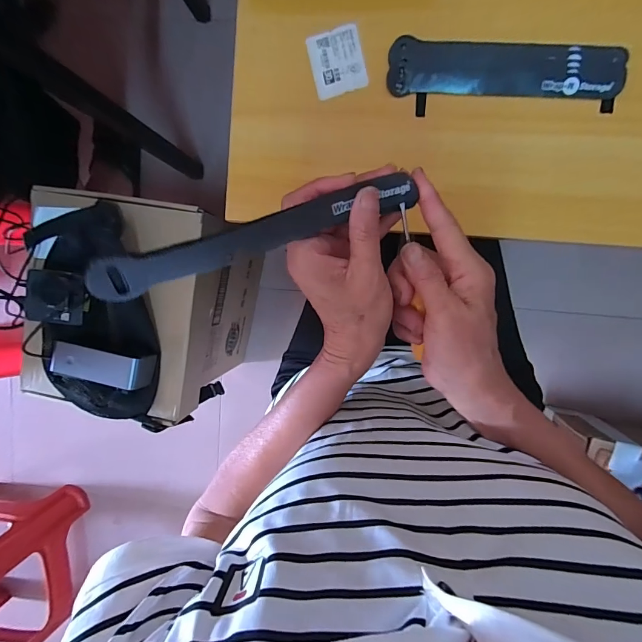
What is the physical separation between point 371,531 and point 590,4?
49.7 centimetres

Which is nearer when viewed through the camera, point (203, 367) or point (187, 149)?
point (203, 367)

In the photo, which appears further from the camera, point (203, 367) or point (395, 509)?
point (203, 367)

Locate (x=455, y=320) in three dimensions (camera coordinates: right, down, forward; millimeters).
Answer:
(82, 0, 229)

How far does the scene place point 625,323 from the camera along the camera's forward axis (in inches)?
32.57

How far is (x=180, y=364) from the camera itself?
56.0 cm

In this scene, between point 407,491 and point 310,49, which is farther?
point 310,49

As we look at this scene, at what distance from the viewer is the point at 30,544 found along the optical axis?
0.92 meters

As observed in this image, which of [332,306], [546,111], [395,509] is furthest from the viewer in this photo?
[546,111]

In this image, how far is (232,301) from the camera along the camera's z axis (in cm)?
75.3

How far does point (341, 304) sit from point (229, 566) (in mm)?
156

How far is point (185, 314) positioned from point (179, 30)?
2.358ft

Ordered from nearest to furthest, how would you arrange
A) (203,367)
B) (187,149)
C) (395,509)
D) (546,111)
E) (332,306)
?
1. (395,509)
2. (332,306)
3. (546,111)
4. (203,367)
5. (187,149)

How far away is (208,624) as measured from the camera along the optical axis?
167 mm

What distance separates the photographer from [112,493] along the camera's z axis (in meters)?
1.02

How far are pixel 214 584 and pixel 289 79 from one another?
1.332ft

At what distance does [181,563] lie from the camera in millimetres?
236

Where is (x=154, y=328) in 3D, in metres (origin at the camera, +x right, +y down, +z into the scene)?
(-0.251, 0.011, 0.564)

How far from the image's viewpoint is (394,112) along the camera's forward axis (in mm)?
356

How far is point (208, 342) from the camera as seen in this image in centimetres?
68.6

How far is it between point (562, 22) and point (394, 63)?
0.17 metres

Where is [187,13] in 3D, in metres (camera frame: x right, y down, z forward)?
(-0.297, -0.683, 0.833)

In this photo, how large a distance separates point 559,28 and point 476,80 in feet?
0.36
